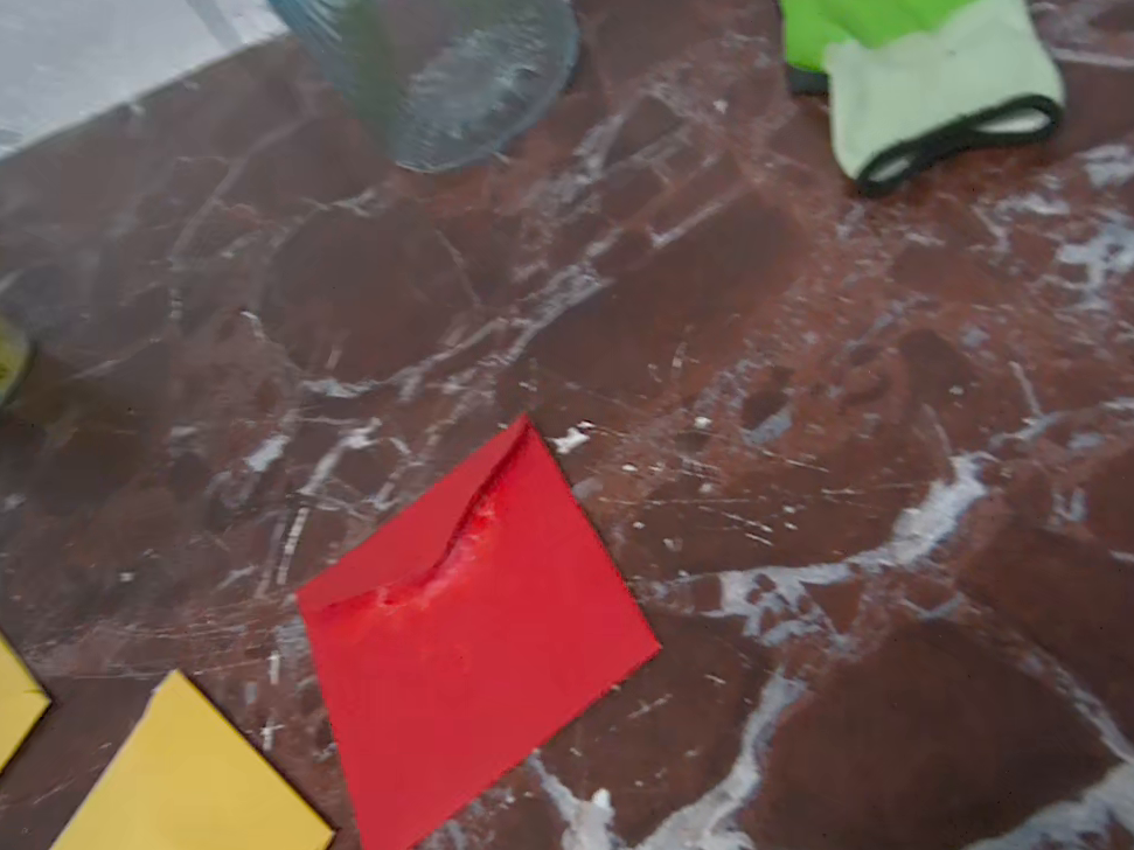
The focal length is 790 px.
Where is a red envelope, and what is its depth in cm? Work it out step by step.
Location: (474, 624)
Edge pixels: (334, 736), (594, 532)
Size in pixels = √((594 − 334)² + (736 − 532)²) = 330 px
Actual size ≈ 10.9 cm
Depth = focal length × actual size ÷ size in pixels = 790 × 10.9 ÷ 330 = 26.1 cm
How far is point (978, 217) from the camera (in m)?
0.278
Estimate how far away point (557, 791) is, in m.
0.234
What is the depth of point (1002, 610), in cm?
21.3
